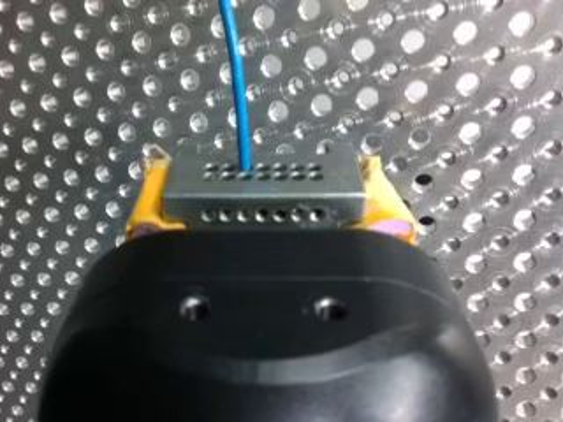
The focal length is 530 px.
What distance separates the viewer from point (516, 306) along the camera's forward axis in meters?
0.251

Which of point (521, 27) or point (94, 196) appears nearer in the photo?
point (521, 27)

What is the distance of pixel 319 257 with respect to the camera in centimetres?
7.8

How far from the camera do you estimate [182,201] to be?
11.1 centimetres

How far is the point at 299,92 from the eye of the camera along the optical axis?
238 millimetres

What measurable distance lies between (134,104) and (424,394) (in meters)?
0.226

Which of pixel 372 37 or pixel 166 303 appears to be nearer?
pixel 166 303

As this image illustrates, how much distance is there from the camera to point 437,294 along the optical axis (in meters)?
0.077

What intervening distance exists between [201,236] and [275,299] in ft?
0.062

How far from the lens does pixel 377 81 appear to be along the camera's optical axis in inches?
9.01

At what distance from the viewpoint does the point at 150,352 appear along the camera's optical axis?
64 millimetres

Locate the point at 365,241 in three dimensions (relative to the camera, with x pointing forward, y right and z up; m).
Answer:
(0.082, 0.013, -0.005)

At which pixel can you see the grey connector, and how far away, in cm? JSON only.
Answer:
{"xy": [264, 187], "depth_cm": 11.4}

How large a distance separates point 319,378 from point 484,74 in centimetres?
19.1

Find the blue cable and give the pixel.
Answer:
[234, 80]

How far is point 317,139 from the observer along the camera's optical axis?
243 millimetres

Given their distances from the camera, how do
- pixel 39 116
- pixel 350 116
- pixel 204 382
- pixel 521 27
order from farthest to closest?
pixel 39 116, pixel 350 116, pixel 521 27, pixel 204 382

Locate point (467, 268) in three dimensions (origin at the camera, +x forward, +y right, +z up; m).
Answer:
(0.250, 0.085, -0.026)

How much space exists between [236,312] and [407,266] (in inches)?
1.07
